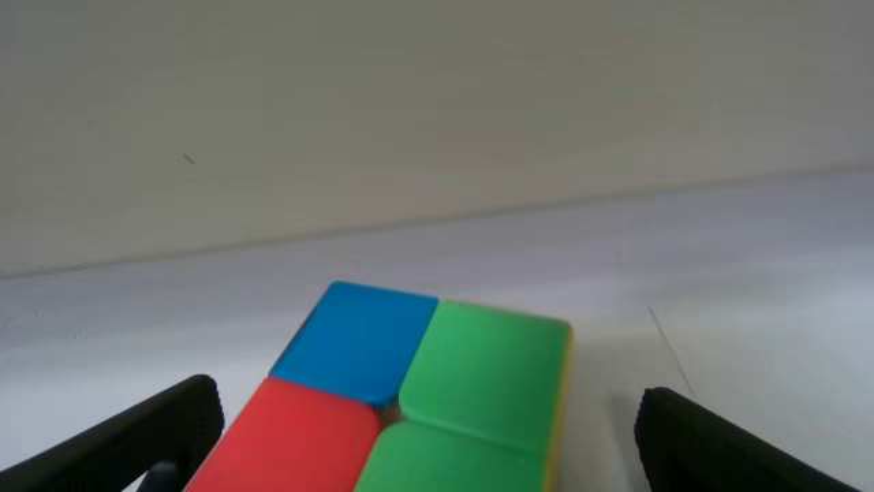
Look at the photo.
Q: From the hand camera, give the colour cube near (459, 362)'s vertical offset from the gripper centerline. [metres]
A: 0.014 m up
Q: What is the depth value of the colour cube near (459, 362)?
A. 0.019 m
B. 0.009 m
C. 0.086 m
D. 0.040 m
A: C
